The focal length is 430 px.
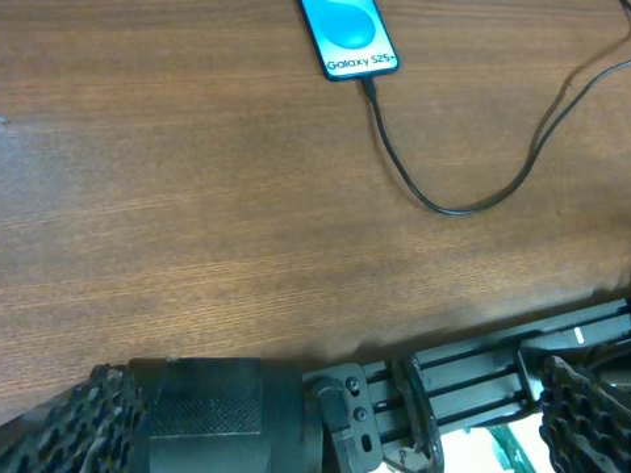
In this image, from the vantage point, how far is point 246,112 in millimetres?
371

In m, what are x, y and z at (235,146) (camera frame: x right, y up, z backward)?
(-0.065, 0.074, -0.359)

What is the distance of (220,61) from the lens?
1.254 ft

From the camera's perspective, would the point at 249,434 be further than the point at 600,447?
Yes

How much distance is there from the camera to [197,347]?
306 mm

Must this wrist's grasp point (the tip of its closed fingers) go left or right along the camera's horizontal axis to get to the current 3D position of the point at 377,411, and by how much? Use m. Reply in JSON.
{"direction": "right", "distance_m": 0.038}

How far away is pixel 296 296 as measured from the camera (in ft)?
1.079

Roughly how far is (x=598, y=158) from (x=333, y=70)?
0.950 feet

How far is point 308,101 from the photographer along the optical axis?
15.12 inches

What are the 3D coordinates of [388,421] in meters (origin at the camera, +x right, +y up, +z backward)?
(0.051, -0.129, -0.293)

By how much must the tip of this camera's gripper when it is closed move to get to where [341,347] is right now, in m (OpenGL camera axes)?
(0.014, -0.050, -0.227)

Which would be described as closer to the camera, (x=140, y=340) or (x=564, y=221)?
(x=140, y=340)

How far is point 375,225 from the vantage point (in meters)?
0.357

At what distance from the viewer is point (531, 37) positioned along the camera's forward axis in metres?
0.460

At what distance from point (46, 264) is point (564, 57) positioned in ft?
1.770

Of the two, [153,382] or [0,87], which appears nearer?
[153,382]

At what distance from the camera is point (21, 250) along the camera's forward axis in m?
0.308

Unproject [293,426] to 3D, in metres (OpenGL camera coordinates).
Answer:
(-0.008, -0.072, -0.162)

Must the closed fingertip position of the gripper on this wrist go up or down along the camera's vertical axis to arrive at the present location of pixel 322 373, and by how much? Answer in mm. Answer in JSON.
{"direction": "down", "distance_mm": 60}

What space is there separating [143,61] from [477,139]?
1.013 feet

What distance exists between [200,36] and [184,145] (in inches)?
4.38

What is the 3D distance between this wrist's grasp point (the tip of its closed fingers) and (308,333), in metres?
0.230

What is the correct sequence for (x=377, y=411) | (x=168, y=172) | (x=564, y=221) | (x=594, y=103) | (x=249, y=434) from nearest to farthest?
(x=249, y=434) < (x=377, y=411) < (x=168, y=172) < (x=564, y=221) < (x=594, y=103)

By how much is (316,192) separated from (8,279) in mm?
225

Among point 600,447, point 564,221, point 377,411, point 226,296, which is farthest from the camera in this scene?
point 564,221

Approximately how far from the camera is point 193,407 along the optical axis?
0.152 metres

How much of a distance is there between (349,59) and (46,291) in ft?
1.016
